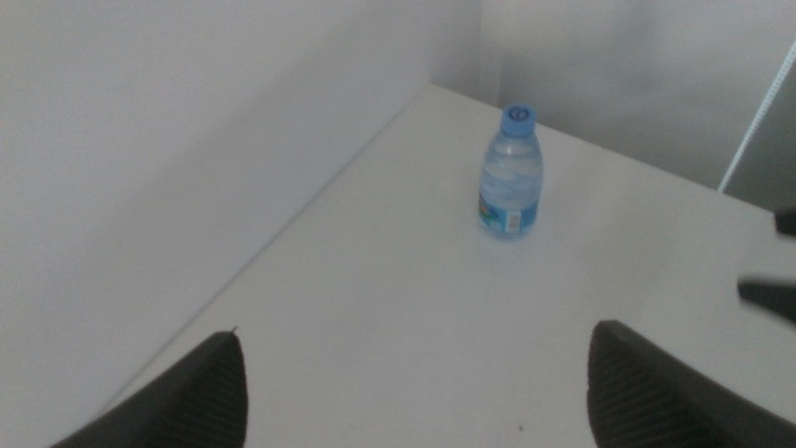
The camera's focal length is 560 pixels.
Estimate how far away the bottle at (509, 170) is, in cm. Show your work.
Actual size: about 5.8 cm
Opposite edges: (481, 168), (541, 173)
Apparent size = sqrt((541 - 481)^2 + (173 - 168)^2) = 60 px
Depth = focal length * actual size / apparent size = 560 * 5.8 / 60 = 54.1 cm
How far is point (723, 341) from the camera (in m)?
0.539
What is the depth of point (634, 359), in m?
0.098
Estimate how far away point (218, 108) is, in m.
0.519
